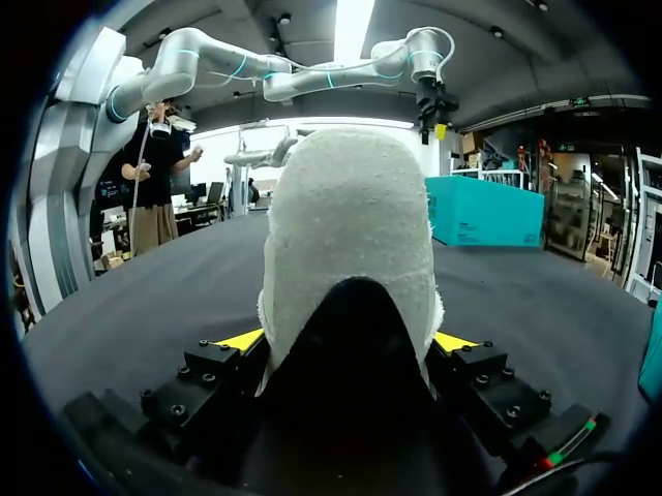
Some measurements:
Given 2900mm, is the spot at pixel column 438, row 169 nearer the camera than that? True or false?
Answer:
false
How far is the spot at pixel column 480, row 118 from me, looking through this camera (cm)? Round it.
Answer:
329cm from the camera.
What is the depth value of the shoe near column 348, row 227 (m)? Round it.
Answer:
Roughly 0.07m from the viewpoint.
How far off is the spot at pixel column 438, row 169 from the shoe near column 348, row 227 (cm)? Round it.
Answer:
About 527cm apart.
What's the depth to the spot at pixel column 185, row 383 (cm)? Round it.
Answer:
That's 5cm.
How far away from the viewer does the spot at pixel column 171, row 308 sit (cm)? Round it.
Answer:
I'd say 15cm.
